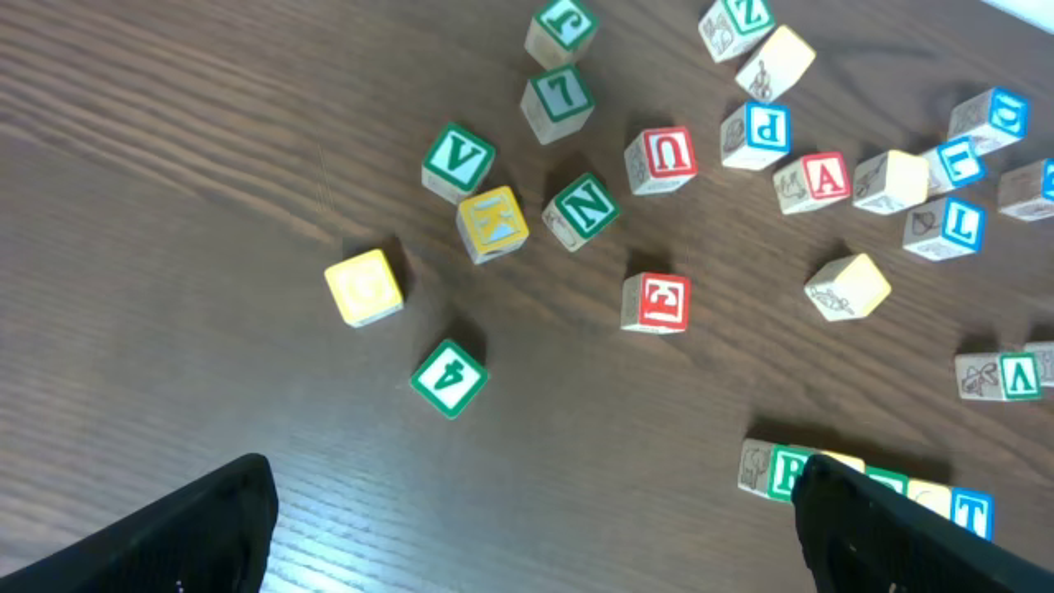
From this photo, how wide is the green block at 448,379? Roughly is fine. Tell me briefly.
Around 0.03 meters across.

